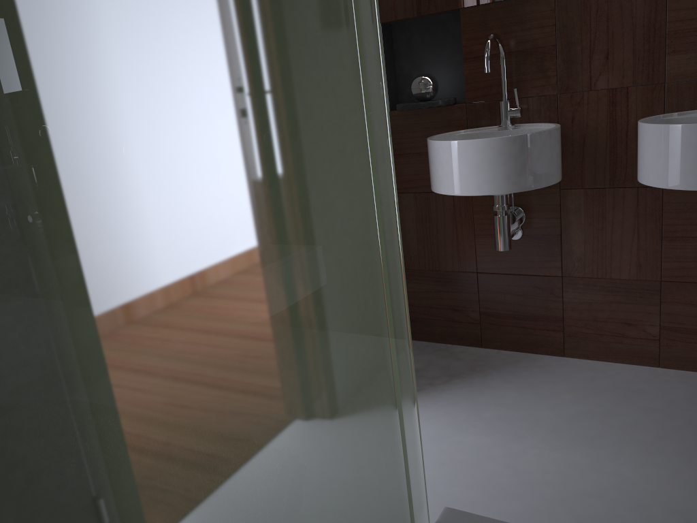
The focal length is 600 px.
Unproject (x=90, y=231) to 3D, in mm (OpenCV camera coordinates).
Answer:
(-159, -18, 373)

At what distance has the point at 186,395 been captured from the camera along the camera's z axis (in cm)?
45

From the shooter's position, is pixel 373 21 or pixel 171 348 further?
pixel 373 21

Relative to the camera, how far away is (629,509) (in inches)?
57.3

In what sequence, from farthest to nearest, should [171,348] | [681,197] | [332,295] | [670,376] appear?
[670,376], [681,197], [332,295], [171,348]

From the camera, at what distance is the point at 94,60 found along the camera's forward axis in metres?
0.37

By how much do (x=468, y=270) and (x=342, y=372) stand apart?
1769 mm

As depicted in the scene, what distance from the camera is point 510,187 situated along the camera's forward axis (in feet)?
5.82

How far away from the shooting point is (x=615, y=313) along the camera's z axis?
2.11m

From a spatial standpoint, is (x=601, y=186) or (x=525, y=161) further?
(x=601, y=186)

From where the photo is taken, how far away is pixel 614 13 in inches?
72.7

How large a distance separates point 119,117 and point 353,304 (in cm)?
34

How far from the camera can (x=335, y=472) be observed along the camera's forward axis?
2.08 feet

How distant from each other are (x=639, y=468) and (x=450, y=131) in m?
1.26

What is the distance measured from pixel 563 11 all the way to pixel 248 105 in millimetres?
1746

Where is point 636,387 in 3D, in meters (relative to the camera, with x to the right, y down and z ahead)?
(0.95, 0.42, 1.99)

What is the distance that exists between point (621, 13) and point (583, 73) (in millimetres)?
195

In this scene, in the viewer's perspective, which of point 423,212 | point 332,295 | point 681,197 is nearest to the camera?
point 332,295

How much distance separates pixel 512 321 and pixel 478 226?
392 millimetres

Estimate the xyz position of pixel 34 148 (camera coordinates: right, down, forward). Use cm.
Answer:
(-18, -6, 34)

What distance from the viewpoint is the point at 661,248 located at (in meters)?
1.98

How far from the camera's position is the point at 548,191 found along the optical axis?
2101 mm

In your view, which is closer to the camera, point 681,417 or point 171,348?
point 171,348
